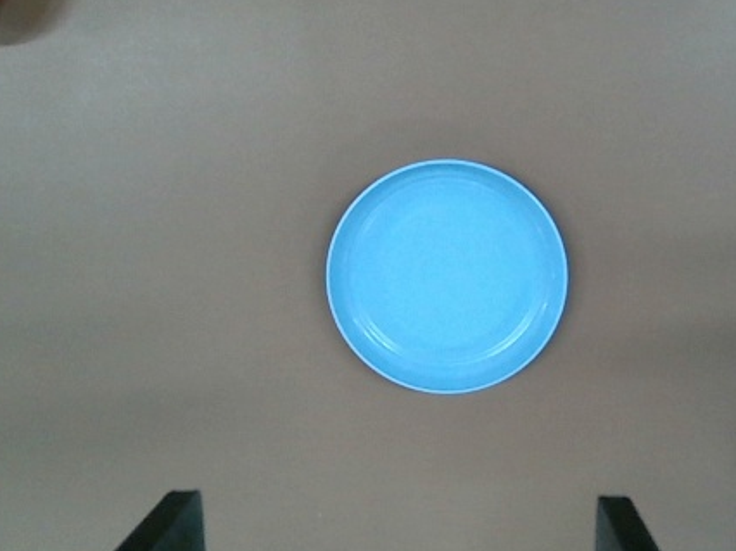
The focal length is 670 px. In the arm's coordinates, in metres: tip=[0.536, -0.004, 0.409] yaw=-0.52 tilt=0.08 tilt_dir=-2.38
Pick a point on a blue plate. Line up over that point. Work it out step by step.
Blue plate: at (448, 266)
Going straight down, the gripper lands at: (443, 245)
Offset right in the image ≈ 0.004 m
Offset up in the image ≈ -0.019 m
Image right, in the arm's axes = (cos(yaw), sin(yaw)) = (cos(-0.52), sin(-0.52)) = (0.868, -0.497)
Image up, in the arm's axes = (-sin(yaw), cos(yaw)) = (0.497, 0.868)
Move = offset right × image right + offset up × image up = 0.004 × (0.868, -0.497) + (-0.019) × (0.497, 0.868) = (-0.006, -0.018) m
New position = tip + move = (0.536, -0.004) + (-0.006, -0.018) = (0.530, -0.022) m
Distance to move = √((-0.006)² + (-0.018)²) = 0.019 m
Lined up before moving (within 0.02 m)? 0.019 < 0.02, so yes
